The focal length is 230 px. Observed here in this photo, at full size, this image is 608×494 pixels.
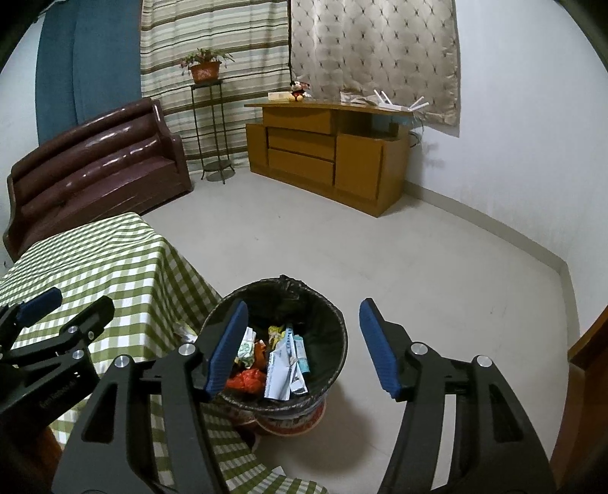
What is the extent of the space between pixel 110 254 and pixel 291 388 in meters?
0.339

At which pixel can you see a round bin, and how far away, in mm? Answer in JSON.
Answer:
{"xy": [334, 323], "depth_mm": 320}

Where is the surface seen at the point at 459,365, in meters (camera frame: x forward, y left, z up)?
(0.063, -0.057, -0.044)

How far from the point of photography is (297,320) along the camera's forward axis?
1.226 feet

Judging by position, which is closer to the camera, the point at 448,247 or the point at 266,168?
the point at 448,247

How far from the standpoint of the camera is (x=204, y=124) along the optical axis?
1.767m

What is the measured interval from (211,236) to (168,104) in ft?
5.102

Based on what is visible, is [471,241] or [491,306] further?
[471,241]

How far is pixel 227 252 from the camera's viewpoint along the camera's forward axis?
117.0cm

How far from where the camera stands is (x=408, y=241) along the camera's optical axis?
1212 mm

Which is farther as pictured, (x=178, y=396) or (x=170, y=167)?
(x=170, y=167)

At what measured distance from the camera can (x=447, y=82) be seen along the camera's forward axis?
982mm

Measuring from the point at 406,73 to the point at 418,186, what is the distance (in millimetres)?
836

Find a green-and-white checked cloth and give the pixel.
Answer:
(95, 266)

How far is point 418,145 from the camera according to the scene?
1.387 m

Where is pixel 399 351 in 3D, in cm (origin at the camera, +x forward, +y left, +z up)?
(7.4, -3.5, -3.8)

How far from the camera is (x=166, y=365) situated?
62 millimetres

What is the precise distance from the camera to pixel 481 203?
1249 millimetres

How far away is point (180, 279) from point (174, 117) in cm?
217.9
